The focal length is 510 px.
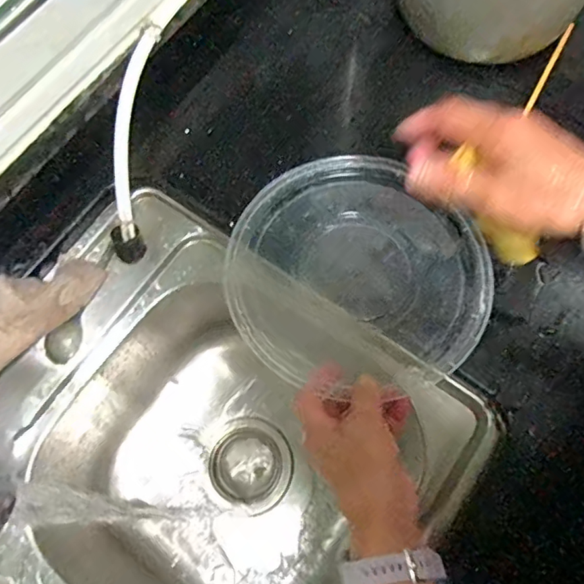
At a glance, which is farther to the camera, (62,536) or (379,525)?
(62,536)

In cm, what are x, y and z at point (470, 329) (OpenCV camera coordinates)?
(15.6, 3.2, 44.5)

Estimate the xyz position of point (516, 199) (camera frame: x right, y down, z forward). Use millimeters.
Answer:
(141, -58, 321)

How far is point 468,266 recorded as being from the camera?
0.464 m

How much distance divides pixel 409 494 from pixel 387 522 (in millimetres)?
26

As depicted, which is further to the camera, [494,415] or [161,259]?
[161,259]

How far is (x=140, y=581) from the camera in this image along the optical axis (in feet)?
1.671

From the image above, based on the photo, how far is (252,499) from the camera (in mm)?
602

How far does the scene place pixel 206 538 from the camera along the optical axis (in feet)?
1.895

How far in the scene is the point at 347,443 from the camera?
0.369 meters

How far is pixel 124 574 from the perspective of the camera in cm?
49.7

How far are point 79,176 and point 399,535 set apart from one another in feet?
1.394

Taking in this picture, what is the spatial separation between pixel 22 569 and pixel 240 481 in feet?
0.897

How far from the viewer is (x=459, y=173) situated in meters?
0.339

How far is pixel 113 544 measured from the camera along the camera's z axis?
1.700 ft

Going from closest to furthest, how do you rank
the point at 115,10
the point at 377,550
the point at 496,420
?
1. the point at 377,550
2. the point at 496,420
3. the point at 115,10

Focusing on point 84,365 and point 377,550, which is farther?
point 84,365

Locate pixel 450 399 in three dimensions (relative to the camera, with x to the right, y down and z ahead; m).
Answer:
(0.144, 0.097, 0.465)

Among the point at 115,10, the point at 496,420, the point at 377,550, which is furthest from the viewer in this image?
the point at 115,10

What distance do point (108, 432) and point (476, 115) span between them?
48.0cm

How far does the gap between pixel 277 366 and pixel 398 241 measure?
161 mm

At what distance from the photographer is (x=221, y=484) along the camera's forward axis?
0.604m

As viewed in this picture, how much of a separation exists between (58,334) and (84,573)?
0.211 m
